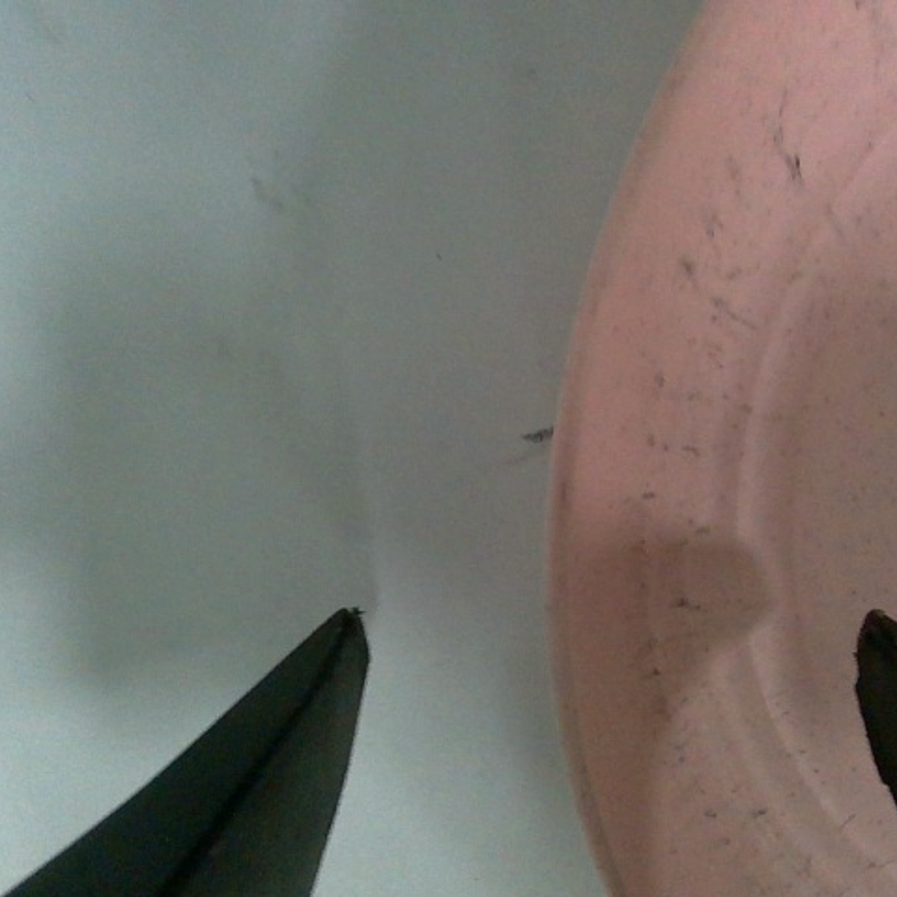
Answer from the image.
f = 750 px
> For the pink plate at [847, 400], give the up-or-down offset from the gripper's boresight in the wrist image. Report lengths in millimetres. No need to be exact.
23 mm up
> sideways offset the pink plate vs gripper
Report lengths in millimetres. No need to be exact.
37 mm right
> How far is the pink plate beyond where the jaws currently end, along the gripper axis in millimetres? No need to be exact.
20 mm
